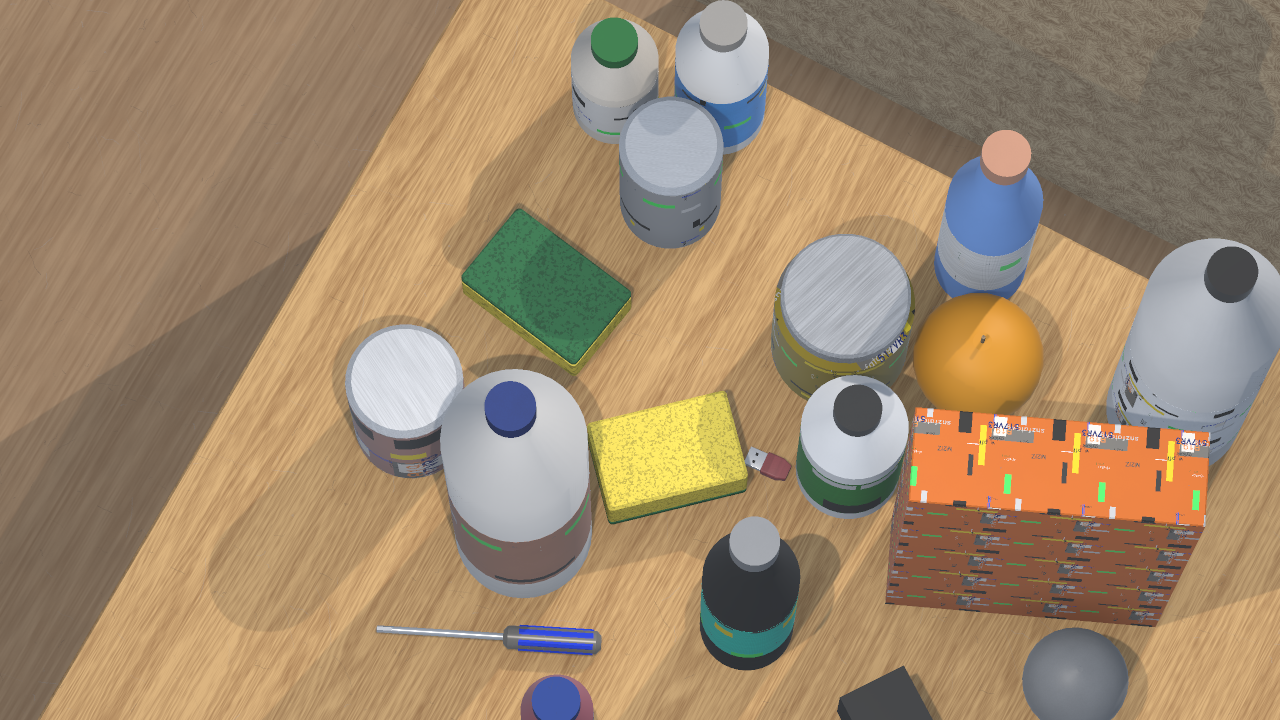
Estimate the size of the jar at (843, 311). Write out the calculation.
True size ≈ 8.9 cm
Edges: (843, 234), (843, 375)
Size in the image = 375 − 234 = 141 px
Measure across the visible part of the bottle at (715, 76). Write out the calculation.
True size ≈ 5.8 cm
Edges: (675, 76), (766, 78)
Size in the image = √((766 − 675)² + (78 − 76)²) = 91 px
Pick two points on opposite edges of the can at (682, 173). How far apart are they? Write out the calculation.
True size ≈ 6.4 cm
Edges: (619, 173), (721, 173)
Size in the image = 721 − 619 = 102 px
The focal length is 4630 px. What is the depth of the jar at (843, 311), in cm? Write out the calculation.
Distance from the camera = focal length × true size ÷ size in the image = 4630 × 8.9 ÷ 141 = 292.2 cm
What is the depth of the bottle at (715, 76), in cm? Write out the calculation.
Distance from the camera = focal length × true size ÷ size in the image = 4630 × 5.8 ÷ 91 = 295.1 cm
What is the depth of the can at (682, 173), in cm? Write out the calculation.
Distance from the camera = focal length × true size ÷ size in the image = 4630 × 6.4 ÷ 102 = 290.5 cm
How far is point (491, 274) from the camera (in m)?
2.991
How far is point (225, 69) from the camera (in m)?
3.995
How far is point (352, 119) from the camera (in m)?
3.983
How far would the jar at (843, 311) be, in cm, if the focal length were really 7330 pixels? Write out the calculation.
Distance from the camera = focal length × true size ÷ size in the image = 7330 × 8.9 ÷ 141 = 462.7 cm
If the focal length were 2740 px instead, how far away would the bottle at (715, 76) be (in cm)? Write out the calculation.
Distance from the camera = focal length × true size ÷ size in the image = 2740 × 5.8 ÷ 91 = 174.6 cm
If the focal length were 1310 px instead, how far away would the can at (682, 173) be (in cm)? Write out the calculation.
Distance from the camera = focal length × true size ÷ size in the image = 1310 × 6.4 ÷ 102 = 82.2 cm
